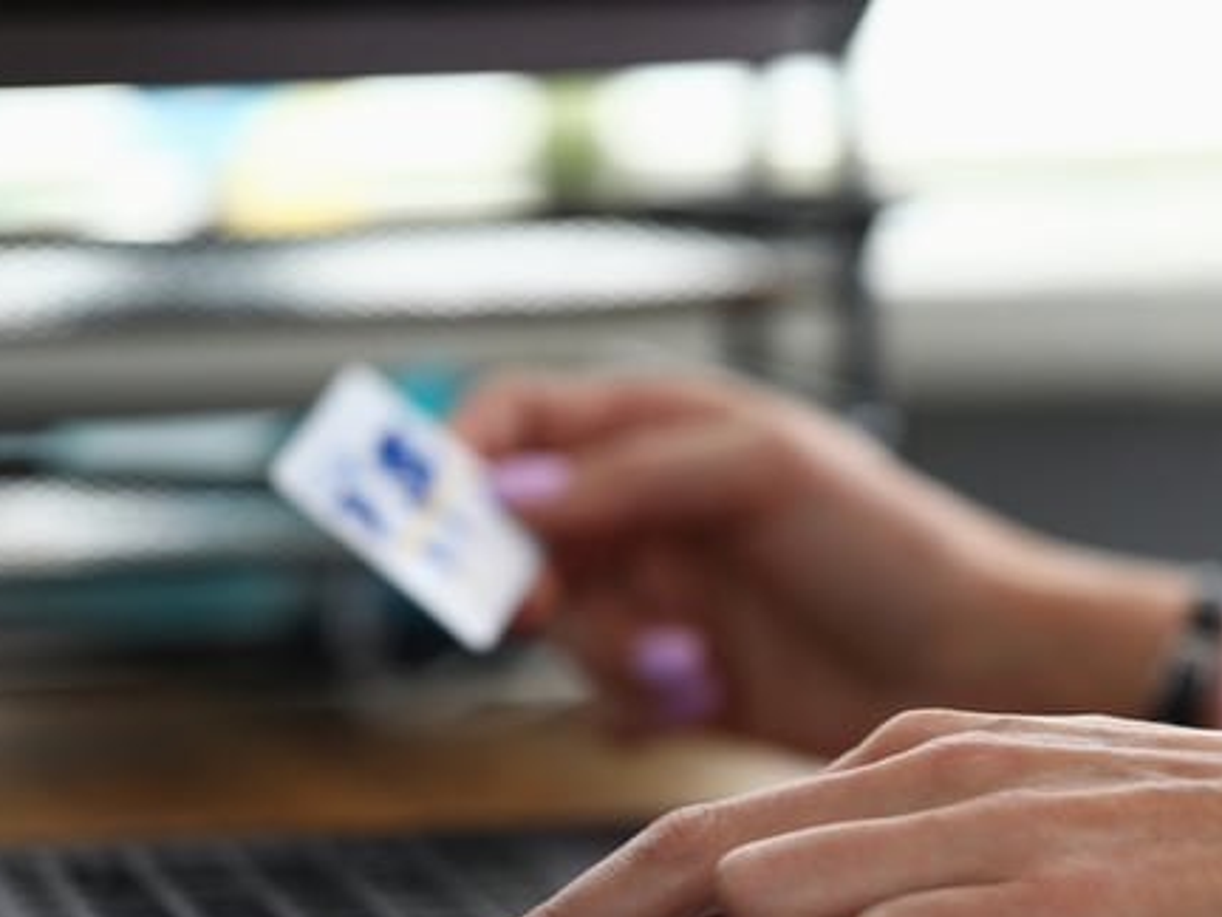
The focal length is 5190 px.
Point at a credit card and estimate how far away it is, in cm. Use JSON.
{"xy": [408, 505], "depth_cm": 119.8}
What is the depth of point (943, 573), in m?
1.308
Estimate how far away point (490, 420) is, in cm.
125.0
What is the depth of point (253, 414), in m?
1.301
